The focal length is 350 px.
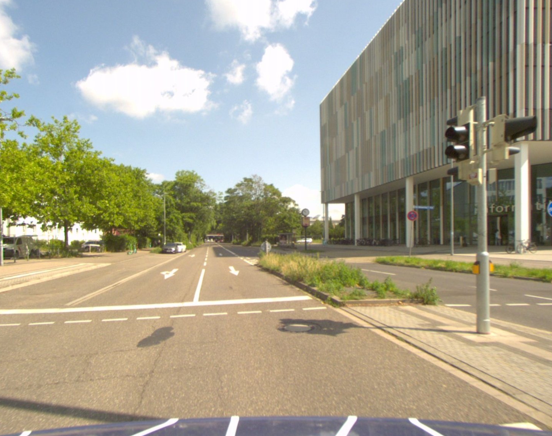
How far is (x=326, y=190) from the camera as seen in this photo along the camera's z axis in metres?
68.8

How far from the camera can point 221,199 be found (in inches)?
2688

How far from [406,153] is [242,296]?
120ft

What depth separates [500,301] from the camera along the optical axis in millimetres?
9570

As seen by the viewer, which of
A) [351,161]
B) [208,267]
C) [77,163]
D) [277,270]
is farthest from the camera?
[351,161]

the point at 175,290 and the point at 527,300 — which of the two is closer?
the point at 527,300

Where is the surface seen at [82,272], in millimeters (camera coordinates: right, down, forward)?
(-10227, 2852, 17051)

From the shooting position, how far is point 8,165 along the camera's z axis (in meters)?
17.9

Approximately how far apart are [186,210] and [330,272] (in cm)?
6156

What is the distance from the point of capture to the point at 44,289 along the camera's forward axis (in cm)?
1154

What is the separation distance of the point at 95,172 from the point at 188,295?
74.5 ft

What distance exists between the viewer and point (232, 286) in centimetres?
1209

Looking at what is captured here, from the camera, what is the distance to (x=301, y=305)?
8471 mm

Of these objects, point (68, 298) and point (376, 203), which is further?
point (376, 203)

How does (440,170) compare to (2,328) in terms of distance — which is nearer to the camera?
(2,328)

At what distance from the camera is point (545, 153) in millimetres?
31726

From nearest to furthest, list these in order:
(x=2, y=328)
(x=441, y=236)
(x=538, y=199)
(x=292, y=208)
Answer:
(x=2, y=328)
(x=538, y=199)
(x=441, y=236)
(x=292, y=208)

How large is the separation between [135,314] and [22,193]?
13.0 meters

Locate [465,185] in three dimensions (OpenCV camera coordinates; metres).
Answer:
(2.84, -0.47, 5.77)

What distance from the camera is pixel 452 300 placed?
9.72 meters

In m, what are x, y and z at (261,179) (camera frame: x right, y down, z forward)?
(-3.86, -8.40, 77.16)

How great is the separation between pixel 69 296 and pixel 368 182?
46.0 meters

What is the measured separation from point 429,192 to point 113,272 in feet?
128
